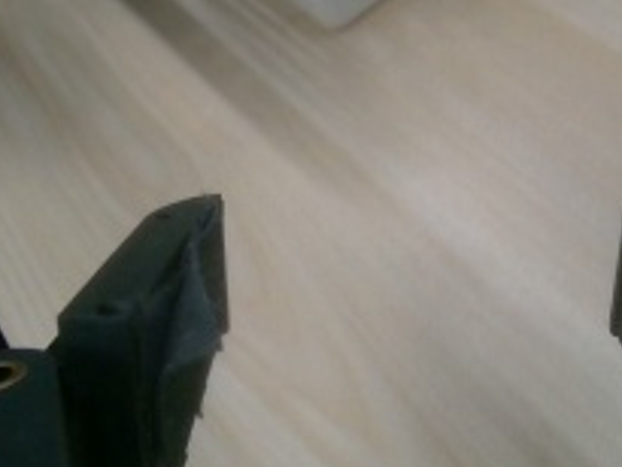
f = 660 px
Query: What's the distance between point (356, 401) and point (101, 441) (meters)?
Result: 0.100 meters
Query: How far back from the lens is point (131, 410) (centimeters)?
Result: 7.0 centimeters
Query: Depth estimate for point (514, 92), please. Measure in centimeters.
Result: 19.1 centimeters
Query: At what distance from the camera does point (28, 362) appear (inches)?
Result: 2.8 inches
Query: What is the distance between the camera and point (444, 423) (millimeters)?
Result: 156 millimeters
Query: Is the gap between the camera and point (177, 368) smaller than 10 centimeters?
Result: yes
